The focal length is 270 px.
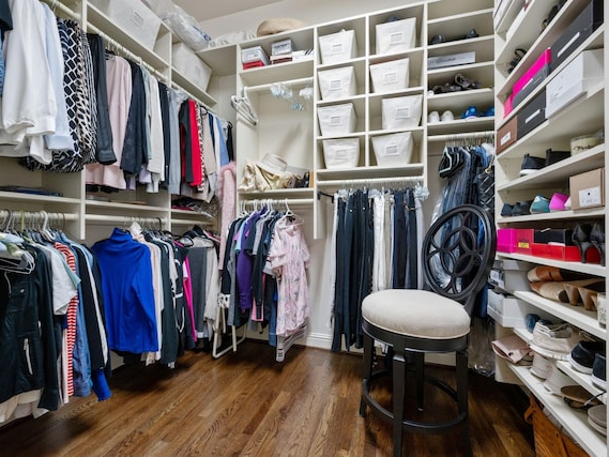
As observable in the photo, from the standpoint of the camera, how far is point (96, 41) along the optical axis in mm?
1420

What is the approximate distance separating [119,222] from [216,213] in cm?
87

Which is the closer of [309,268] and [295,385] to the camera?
[295,385]

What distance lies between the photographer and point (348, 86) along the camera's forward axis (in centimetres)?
188

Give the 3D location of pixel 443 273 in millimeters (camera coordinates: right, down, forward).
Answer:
(821, 265, 1597)

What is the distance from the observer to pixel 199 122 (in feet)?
6.81

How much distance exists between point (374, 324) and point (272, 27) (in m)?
2.18

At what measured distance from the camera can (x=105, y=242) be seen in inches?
64.4

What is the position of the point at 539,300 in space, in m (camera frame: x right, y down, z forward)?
(0.94, 0.28, 1.08)

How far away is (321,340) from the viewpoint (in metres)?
2.26

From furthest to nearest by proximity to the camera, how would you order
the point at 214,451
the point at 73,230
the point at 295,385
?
the point at 295,385
the point at 73,230
the point at 214,451

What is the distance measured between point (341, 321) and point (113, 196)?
5.95 ft

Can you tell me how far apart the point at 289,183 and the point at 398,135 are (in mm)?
839

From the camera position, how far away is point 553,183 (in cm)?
126

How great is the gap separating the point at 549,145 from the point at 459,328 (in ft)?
2.97

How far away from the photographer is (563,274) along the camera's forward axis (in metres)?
1.12

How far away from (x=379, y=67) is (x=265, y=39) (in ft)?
3.02

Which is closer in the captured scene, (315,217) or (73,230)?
(73,230)

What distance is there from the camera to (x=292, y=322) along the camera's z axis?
6.21ft

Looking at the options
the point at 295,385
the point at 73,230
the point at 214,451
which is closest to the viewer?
the point at 214,451

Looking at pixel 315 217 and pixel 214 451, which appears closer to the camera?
pixel 214 451

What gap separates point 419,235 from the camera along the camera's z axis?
1.66 m

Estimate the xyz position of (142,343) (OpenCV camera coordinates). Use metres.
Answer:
(-0.91, 0.64, 1.52)
